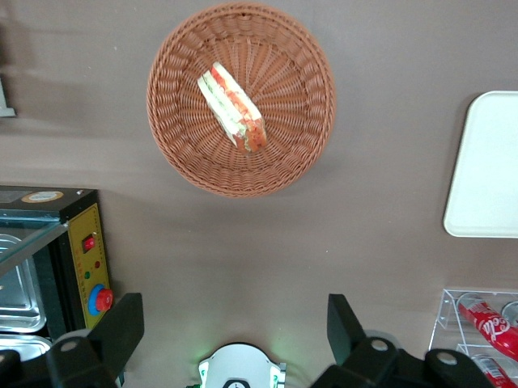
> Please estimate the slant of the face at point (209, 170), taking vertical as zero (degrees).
32
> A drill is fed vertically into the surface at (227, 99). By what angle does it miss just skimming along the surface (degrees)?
42
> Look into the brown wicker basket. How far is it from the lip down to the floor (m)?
0.046
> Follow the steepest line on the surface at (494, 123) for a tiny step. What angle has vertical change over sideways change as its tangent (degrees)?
0
